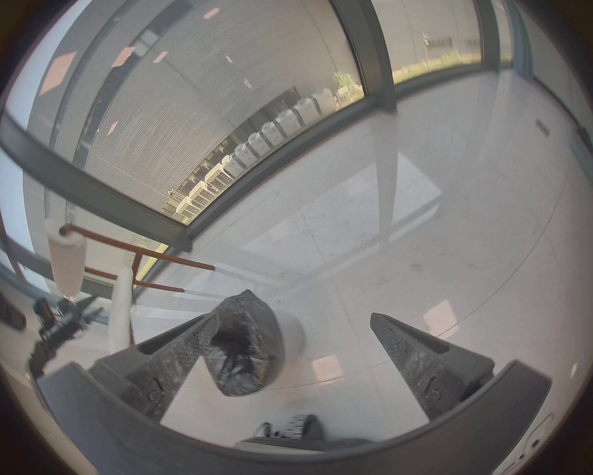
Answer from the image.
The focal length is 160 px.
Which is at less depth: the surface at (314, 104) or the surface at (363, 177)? The surface at (363, 177).
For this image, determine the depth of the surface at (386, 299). Roughly 41.4 centimeters.
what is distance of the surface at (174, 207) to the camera Roughly 88.9 centimeters.
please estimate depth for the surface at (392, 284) Roughly 42.2 centimeters.
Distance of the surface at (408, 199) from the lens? Roughly 47.8 centimeters.
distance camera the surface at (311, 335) Roughly 47.2 centimeters.
